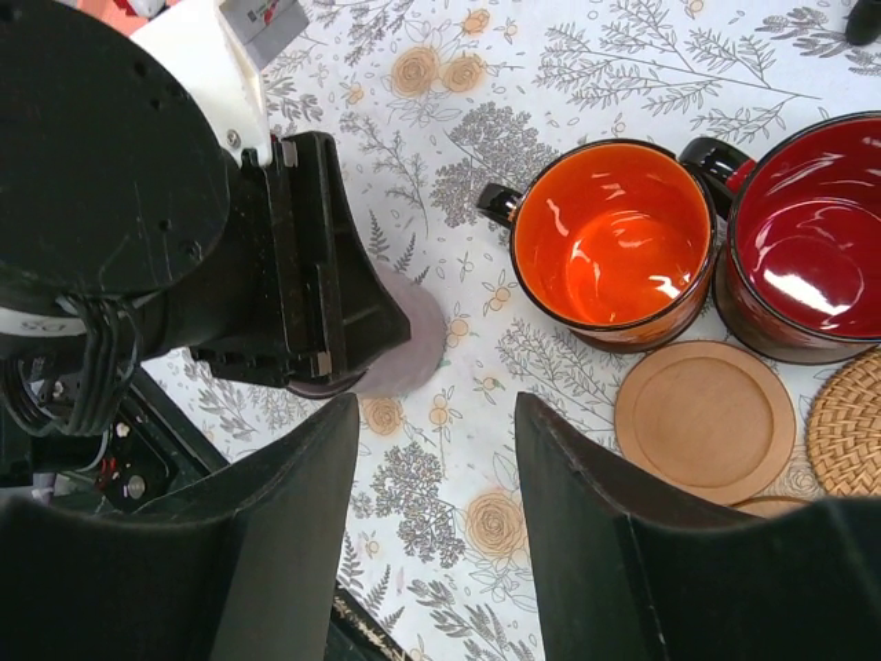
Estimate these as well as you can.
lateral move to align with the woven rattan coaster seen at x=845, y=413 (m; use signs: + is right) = 0.20
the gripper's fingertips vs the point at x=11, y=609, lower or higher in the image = higher
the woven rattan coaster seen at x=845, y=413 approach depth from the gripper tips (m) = 0.06
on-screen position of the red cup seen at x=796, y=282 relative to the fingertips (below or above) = above
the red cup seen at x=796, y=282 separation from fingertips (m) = 0.23
